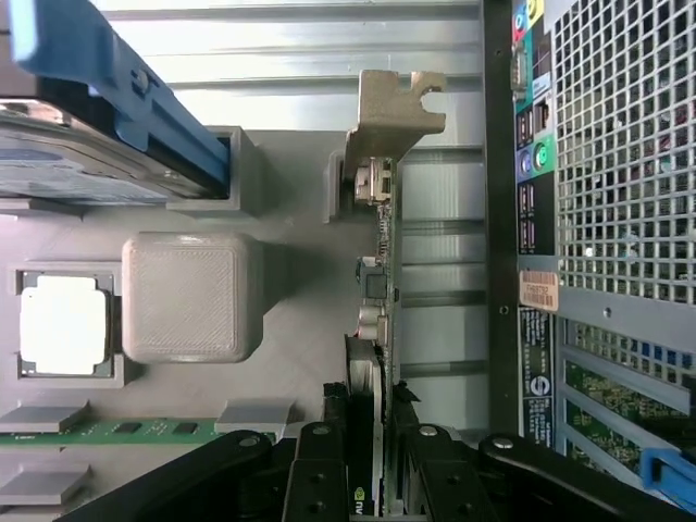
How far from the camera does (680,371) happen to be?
12.0cm

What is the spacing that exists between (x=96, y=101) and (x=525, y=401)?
228 millimetres

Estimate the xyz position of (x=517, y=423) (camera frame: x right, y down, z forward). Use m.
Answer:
(0.090, 0.084, 0.226)

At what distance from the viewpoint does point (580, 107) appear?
16.6 centimetres

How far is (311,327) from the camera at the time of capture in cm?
23.5

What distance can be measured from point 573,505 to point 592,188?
0.382 feet

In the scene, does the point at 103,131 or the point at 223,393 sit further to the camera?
the point at 223,393

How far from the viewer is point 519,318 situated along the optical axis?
0.22 metres

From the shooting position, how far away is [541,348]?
0.736ft

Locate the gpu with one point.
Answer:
(375,294)

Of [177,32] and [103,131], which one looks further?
[177,32]

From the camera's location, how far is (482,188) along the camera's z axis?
0.782 feet

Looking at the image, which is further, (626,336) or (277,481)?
(626,336)

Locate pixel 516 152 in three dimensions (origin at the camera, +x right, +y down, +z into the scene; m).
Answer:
(0.087, -0.058, 0.219)

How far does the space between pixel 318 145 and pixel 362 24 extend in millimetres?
73

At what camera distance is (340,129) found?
9.28 inches

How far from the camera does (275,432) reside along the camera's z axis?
8.26 inches
